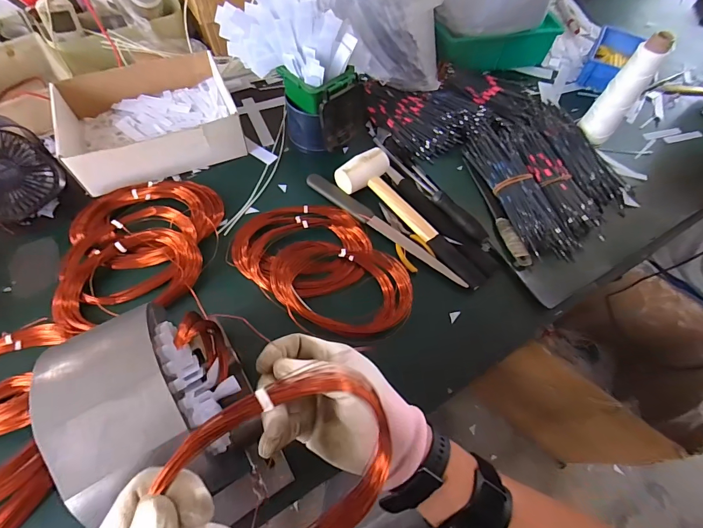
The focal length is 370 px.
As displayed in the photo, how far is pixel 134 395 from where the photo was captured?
0.228 m

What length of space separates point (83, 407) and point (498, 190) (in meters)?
0.543

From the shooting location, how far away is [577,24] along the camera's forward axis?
0.832 metres

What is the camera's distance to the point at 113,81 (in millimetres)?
594

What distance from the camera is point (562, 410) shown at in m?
0.905

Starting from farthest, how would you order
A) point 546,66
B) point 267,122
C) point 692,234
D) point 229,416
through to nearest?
point 692,234
point 546,66
point 267,122
point 229,416

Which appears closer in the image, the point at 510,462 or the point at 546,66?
the point at 546,66

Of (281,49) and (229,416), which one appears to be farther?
(281,49)

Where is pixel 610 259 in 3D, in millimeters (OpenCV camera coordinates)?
(356, -6, 507)

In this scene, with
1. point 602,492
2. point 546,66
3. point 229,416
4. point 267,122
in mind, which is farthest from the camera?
point 602,492

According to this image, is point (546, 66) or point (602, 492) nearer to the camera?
point (546, 66)

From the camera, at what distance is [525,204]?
0.526 meters

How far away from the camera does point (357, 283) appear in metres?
0.496

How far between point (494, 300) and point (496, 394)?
68.7 cm

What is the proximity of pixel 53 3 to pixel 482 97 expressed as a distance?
701 millimetres

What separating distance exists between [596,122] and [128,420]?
74.9 cm

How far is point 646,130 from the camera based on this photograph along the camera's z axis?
2.202ft

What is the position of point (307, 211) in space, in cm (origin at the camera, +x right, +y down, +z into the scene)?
(-6.5, -7.8, 54.5)

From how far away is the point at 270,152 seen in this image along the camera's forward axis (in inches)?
23.70

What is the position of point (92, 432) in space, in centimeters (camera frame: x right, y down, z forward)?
(-15.4, 10.1, 22.0)

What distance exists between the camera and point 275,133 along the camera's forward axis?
0.626m

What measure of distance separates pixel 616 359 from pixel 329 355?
44.95 inches

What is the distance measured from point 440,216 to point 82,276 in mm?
479
